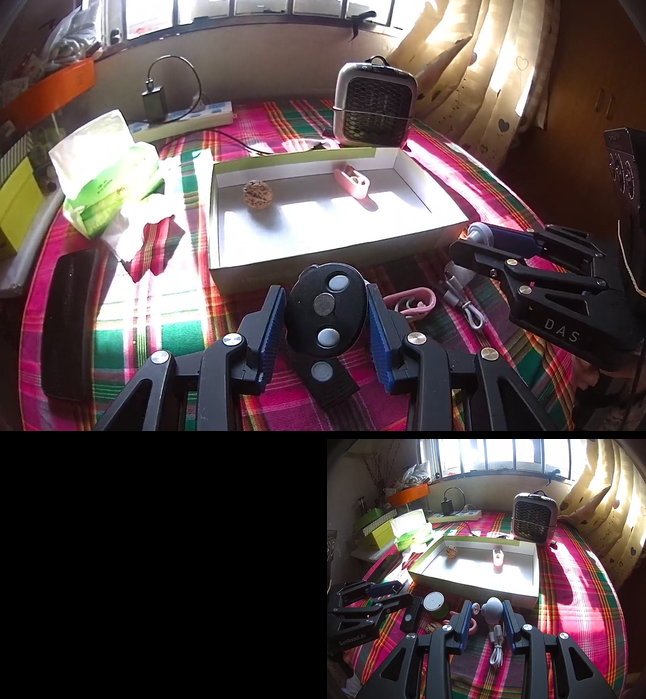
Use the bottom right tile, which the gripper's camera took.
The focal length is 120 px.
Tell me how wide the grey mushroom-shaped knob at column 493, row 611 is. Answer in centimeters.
2.1cm wide.
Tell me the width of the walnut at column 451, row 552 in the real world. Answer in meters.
0.030m wide.
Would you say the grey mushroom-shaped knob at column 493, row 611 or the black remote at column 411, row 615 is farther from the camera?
The black remote is farther.
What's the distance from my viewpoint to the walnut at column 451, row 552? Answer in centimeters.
27.2cm or so.
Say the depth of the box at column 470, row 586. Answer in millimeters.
Maybe 178mm.
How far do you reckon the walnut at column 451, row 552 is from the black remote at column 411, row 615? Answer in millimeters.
Somewhere around 163mm.
